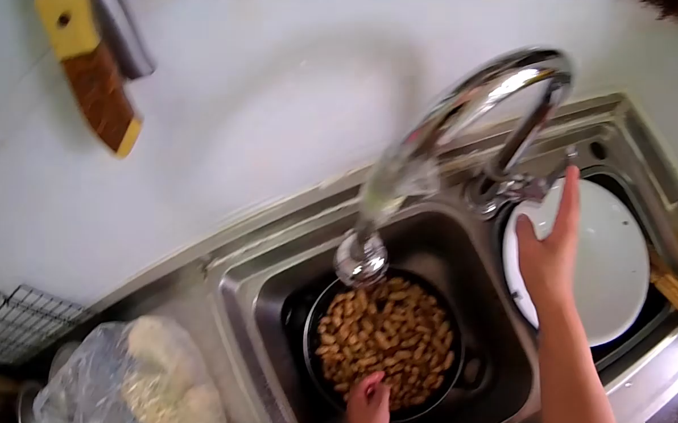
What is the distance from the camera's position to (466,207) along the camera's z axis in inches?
19.66

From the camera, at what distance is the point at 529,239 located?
31.3cm

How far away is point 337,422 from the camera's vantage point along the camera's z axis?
1.672 ft

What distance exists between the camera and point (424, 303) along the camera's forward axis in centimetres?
58.8

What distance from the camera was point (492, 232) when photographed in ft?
1.573

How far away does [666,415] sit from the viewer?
0.770m

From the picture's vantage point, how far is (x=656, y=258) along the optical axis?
1.345 ft

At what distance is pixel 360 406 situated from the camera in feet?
1.437

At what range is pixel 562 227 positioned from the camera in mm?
305

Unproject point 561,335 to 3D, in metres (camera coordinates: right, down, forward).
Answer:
(0.212, 0.119, 0.274)
